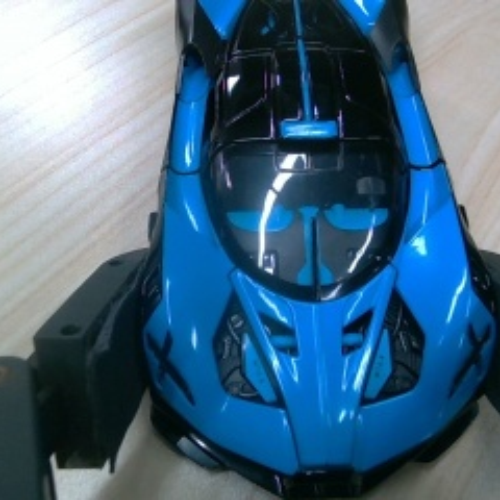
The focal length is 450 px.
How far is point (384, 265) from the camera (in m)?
0.077
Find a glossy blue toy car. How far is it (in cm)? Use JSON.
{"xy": [319, 323], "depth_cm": 7.3}
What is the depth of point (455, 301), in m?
0.075
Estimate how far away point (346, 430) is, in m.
0.068
